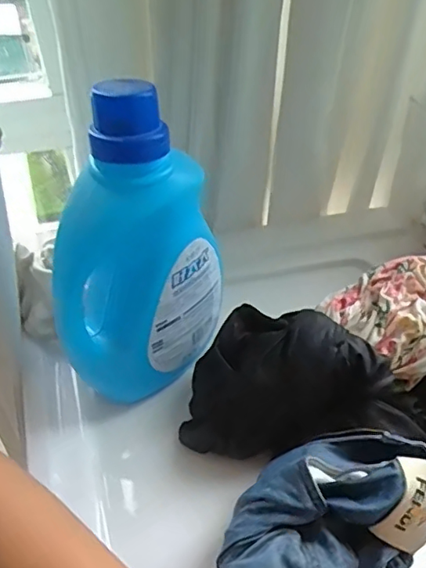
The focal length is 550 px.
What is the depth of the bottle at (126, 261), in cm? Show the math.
Edges: (138, 79), (136, 403)
Actual size ≈ 29.8 cm
Size in the image = √((138 - 136)² + (403 - 79)²) = 324 px
Distance = focal length × actual size / size in the image = 550 × 29.8 / 324 = 50.6 cm
